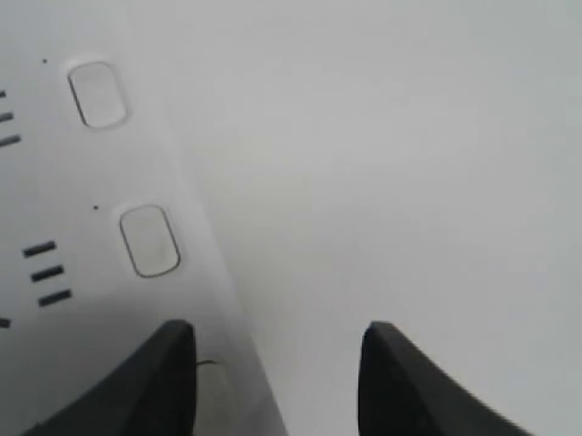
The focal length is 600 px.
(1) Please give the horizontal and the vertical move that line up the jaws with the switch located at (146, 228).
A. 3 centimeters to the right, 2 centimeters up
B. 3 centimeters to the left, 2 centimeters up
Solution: B
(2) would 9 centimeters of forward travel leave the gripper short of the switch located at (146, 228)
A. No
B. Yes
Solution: A
